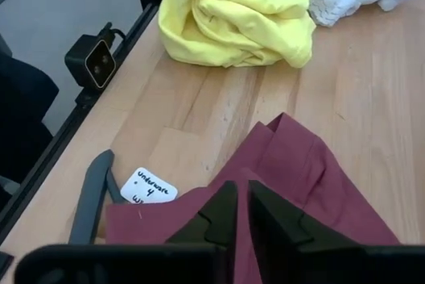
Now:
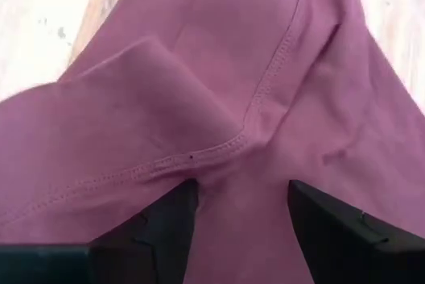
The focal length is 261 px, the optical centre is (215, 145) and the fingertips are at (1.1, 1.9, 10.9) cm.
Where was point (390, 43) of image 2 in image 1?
[357, 177]
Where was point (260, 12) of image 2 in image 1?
[292, 163]
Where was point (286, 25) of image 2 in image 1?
[301, 168]
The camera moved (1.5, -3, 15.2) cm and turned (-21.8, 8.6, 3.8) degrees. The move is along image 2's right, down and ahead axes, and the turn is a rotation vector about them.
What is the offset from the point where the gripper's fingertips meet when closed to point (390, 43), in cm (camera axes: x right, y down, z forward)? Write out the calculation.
Same point in image 1: (357, 177)
Lens distortion: small
Without the rotation = (357, 177) rotated by (21.8, -8.6, -3.8) degrees = (311, 69)
Parallax in x = 311 - 390 = -79 px
Pixels from centre = 311 - 215 = 96 px
Depth = (focal length * move right - pixels from centre * move ahead) / parallax = (261 * 1.5 - 96 * 15.2) / (-79) = (391.5 - 1459.2) / (-79) = -1067.7 / (-79) = 13.5 cm
Right of the camera: about 9.2 cm
Down from the camera: about -5.3 cm
From the fingertips = (right, down, depth) - fingertips = (9.2, -5.3, 13.5) - (1.1, 1.9, 10.9) = (8.1, -7.2, 2.6) cm
Between the fingers? no
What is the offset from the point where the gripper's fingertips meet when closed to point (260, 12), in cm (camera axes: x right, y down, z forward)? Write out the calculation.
Same point in image 1: (292, 163)
Lens distortion: small
Without the rotation = (292, 163) rotated by (21.8, -8.6, -3.8) degrees = (251, 58)
Parallax in y = 58 - 12 = 46 px
Pixels from centre = 58 - 145 = -87 px
Depth = (focal length * move down - pixels from centre * move ahead) / parallax = (261 * (-3) - (-87) * 15.2) / 46 = (-783 - (-1322.4)) / 46 = 539.4 / 46 = 11.7 cm
Right of the camera = (x - centre x) * depth / focal length = (260 - 215) * 11.7 / 261 = 2.0 cm
Down from the camera = (y - centre y) * depth / focal length = (12 - 145) * 11.7 / 261 = -6.0 cm
From the fingertips = (right, down, depth) - fingertips = (2.0, -6.0, 11.7) - (1.1, 1.9, 10.9) = (0.9, -7.9, 0.8) cm
Between the fingers? no
